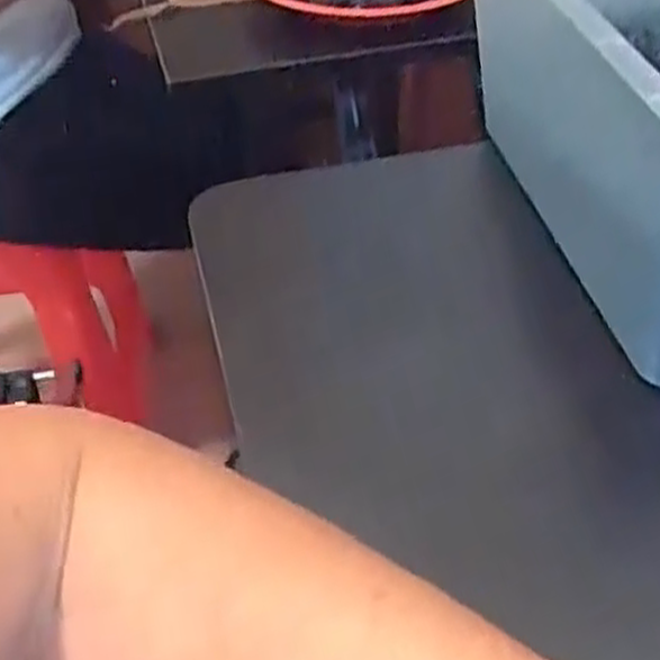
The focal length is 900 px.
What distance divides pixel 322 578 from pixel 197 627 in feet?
0.117

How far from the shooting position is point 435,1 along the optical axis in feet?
2.203

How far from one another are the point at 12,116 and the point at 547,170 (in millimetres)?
656

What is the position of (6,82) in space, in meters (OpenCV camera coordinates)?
(-0.339, -0.259, 0.928)

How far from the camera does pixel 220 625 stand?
0.791 ft

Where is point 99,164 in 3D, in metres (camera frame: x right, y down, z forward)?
(-0.249, -0.178, 0.961)

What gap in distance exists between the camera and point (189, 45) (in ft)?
2.560

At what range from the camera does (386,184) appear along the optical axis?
0.558m

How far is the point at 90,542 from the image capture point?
0.257 meters

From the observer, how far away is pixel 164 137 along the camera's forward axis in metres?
0.913

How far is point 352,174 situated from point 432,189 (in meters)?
0.050

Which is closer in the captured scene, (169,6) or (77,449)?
(77,449)

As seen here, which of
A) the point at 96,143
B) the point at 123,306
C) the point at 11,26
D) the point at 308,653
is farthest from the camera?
the point at 123,306

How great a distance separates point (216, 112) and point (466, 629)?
0.728 meters

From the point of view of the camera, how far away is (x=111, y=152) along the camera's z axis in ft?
3.110

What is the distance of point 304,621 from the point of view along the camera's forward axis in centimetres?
24.0

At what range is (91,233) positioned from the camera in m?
1.007

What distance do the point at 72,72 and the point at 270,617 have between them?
769 millimetres

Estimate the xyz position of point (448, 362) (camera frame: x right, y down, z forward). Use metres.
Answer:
(0.081, 0.022, 0.623)

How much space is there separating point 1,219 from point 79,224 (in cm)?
8.3

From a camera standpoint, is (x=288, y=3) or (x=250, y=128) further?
(x=250, y=128)

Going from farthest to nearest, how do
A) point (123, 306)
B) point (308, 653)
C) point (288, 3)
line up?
point (123, 306)
point (288, 3)
point (308, 653)

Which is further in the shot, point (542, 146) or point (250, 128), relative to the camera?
point (250, 128)
